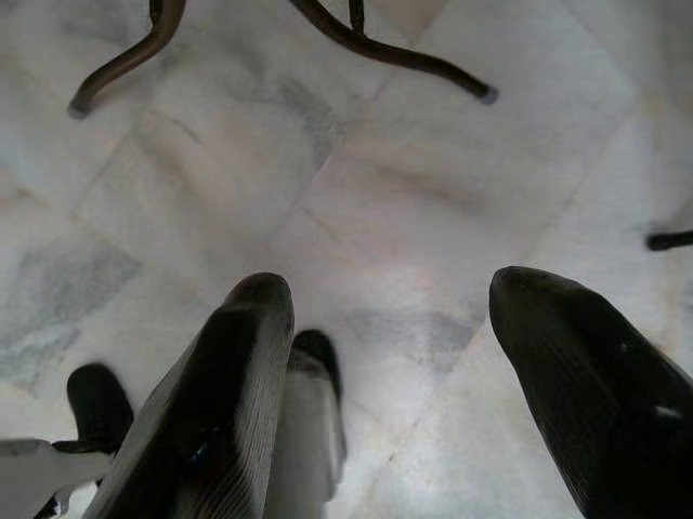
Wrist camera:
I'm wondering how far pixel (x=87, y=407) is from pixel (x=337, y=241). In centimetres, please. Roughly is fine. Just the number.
42
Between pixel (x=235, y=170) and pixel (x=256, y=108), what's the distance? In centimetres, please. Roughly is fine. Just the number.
10
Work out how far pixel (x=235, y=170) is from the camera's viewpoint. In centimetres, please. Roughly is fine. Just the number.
65
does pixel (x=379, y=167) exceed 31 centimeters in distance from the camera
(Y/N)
Y
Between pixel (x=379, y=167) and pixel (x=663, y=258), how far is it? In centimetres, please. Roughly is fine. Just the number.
44
